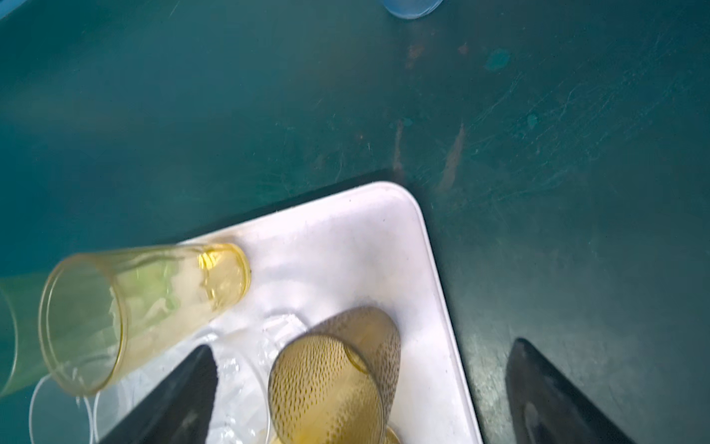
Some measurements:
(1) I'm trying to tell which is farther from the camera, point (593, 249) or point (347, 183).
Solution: point (347, 183)
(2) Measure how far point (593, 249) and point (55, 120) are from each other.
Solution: approx. 632mm
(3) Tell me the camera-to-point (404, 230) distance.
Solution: approx. 291mm
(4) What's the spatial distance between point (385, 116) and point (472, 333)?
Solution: approx. 182mm
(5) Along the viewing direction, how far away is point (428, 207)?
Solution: approx. 286mm
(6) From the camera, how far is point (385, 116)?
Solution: approx. 293mm
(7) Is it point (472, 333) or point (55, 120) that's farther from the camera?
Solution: point (55, 120)
